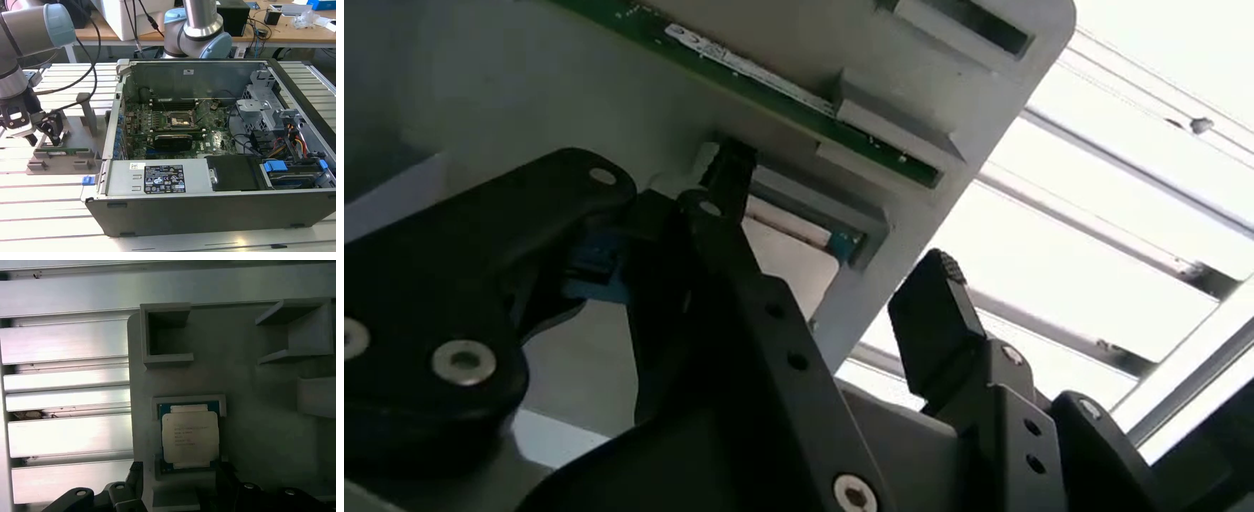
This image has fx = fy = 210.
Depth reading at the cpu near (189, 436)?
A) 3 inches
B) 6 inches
B) 6 inches
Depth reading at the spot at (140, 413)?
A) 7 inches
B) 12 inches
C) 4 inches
A) 7 inches
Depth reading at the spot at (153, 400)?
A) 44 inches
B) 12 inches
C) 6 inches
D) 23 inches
C) 6 inches
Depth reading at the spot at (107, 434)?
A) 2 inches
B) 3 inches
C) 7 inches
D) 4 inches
C) 7 inches
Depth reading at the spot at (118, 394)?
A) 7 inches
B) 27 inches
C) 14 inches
A) 7 inches
